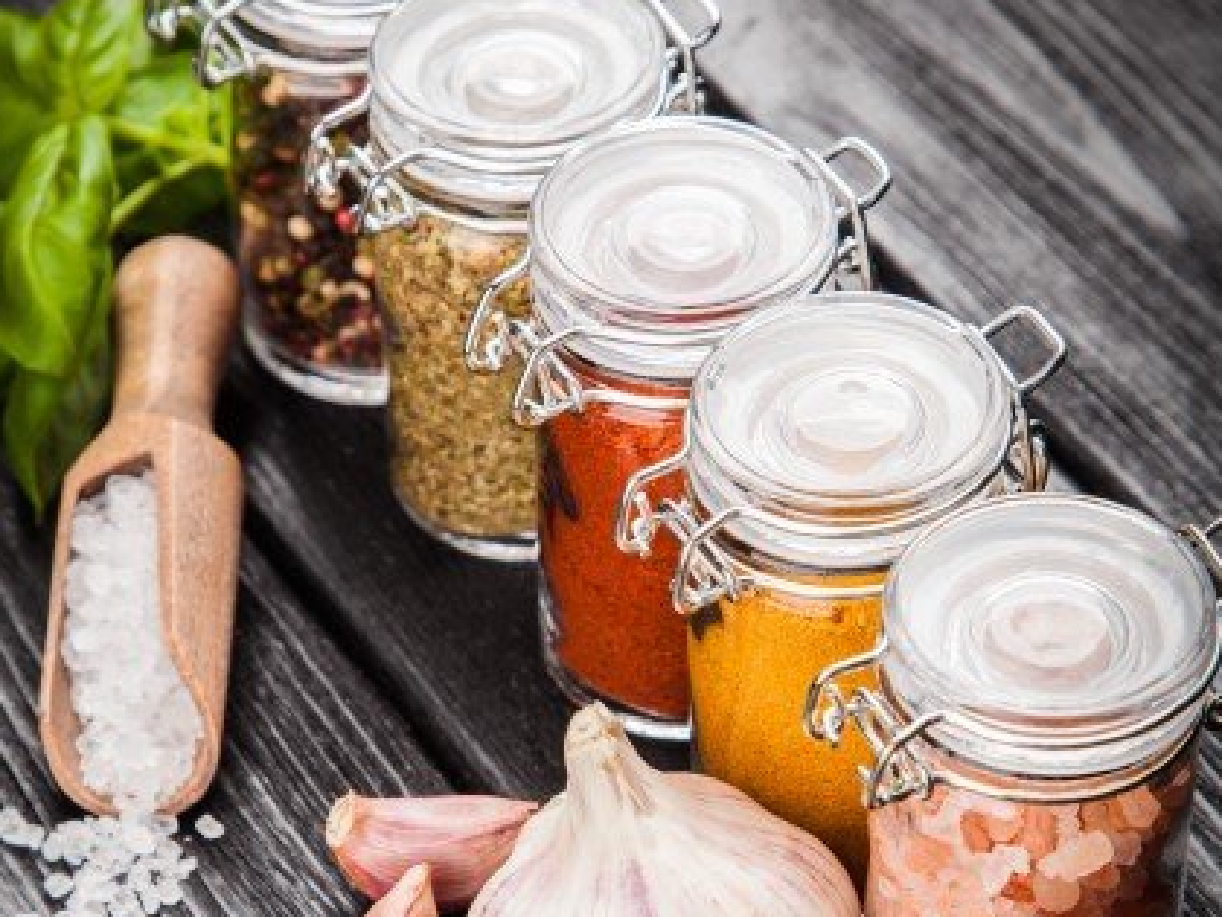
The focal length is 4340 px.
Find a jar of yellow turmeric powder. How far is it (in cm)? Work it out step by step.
Pixel: (824, 516)
Edges: (720, 778), (912, 301)
Apparent span = √((912 - 720)² + (778 - 301)²) = 514 px
True span ≈ 7.8 cm
Distance = focal length · true span / apparent span = 4340 · 7.8 / 514 = 65.9 cm
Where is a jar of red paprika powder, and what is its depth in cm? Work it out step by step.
Pixel: (641, 356)
Edges: (560, 682), (717, 123)
Apparent span = √((717 - 560)² + (682 - 123)²) = 581 px
True span ≈ 9.2 cm
Distance = focal length · true span / apparent span = 4340 · 9.2 / 581 = 68.7 cm
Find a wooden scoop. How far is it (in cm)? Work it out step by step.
Pixel: (187, 487)
Edges: (112, 807), (181, 237)
Apparent span = √((181 - 112)² + (807 - 237)²) = 574 px
True span ≈ 10.0 cm
Distance = focal length · true span / apparent span = 4340 · 10.0 / 574 = 75.6 cm
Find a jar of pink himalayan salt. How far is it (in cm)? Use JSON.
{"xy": [1043, 787], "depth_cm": 62.1}
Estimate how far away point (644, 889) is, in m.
0.651
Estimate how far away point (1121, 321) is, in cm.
80.3
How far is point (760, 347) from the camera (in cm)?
66.4
